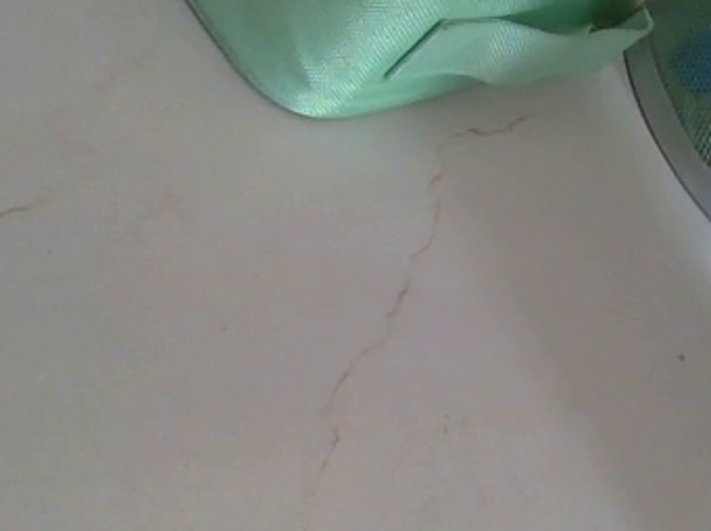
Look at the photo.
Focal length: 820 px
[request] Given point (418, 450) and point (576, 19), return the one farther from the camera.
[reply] point (576, 19)
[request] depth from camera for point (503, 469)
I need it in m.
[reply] 0.279 m
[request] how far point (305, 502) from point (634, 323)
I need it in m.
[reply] 0.190 m
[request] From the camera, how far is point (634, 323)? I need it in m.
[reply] 0.357 m
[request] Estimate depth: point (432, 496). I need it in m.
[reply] 0.259 m
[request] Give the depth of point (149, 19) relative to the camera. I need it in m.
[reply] 0.279 m
